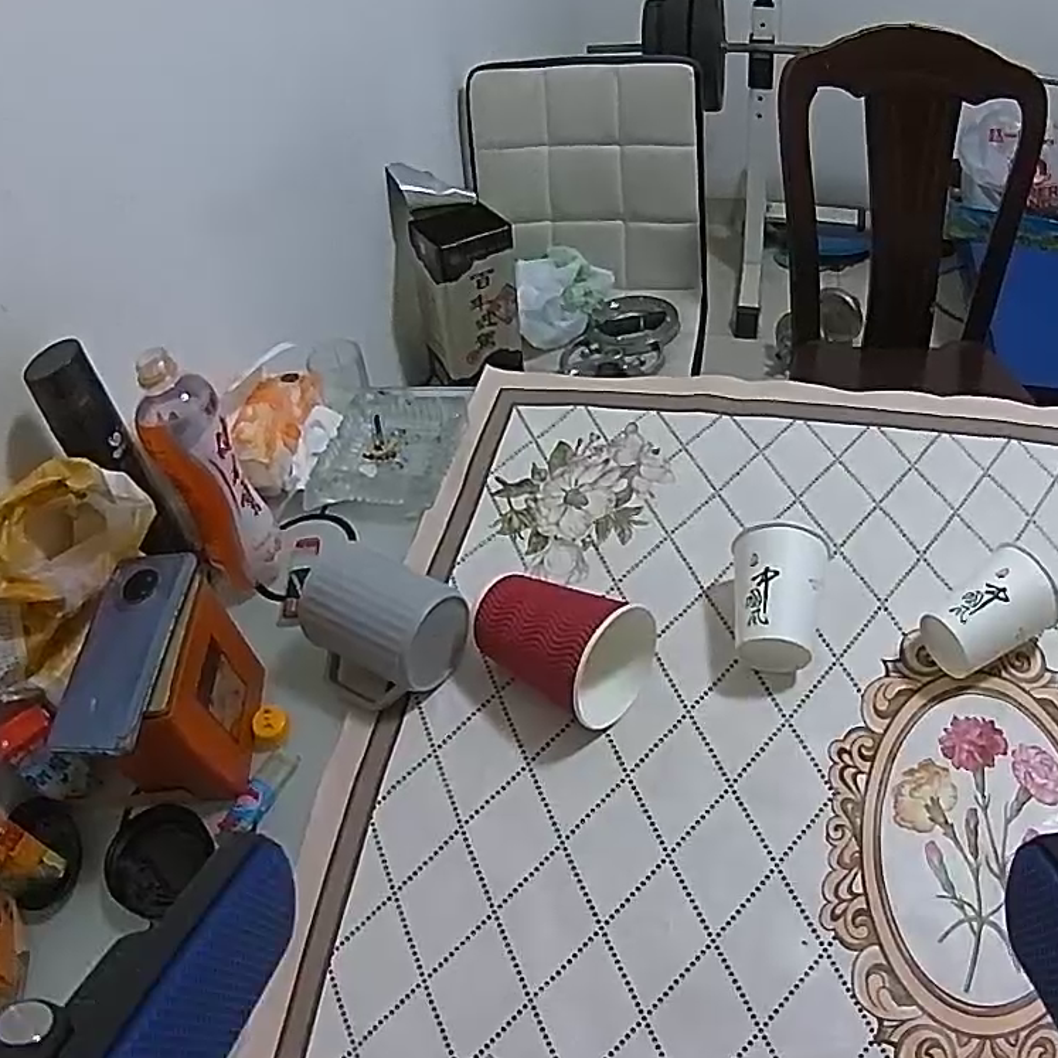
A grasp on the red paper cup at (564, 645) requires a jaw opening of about 7.2 centimetres.
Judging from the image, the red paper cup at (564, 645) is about 12.2 centimetres long.
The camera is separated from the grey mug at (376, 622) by 56.1 centimetres.
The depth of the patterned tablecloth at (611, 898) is 50.4 centimetres.
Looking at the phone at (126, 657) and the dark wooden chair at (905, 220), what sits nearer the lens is the phone.
